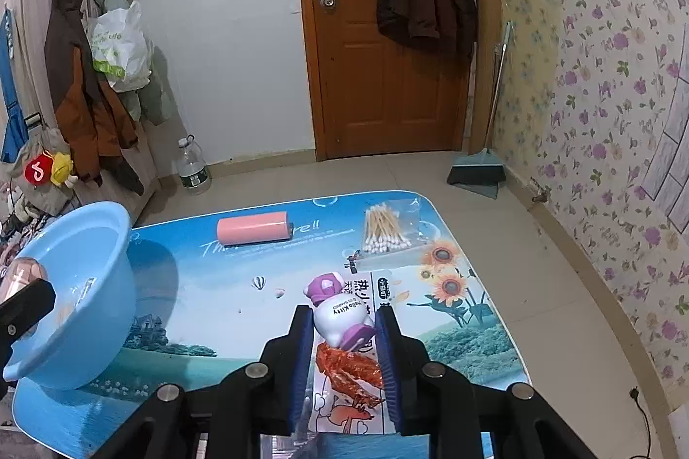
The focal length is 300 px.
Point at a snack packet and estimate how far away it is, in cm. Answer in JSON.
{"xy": [357, 384], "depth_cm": 20.0}
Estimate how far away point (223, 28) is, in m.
1.104
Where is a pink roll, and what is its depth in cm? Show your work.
Position in the image: (253, 231)
Opposite edges: (251, 215), (255, 244)
Size in the image = sqrt((255 - 251)^2 + (244 - 215)^2) = 29 px
True size ≈ 3.4 cm
Depth = focal length * true size / size in the image = 300 * 3.4 / 29 = 35.2 cm
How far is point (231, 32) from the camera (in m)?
1.130
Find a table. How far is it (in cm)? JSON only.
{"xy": [206, 291], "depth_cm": 29.2}
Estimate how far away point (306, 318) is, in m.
0.109
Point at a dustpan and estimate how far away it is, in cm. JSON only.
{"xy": [476, 177], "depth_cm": 135.8}
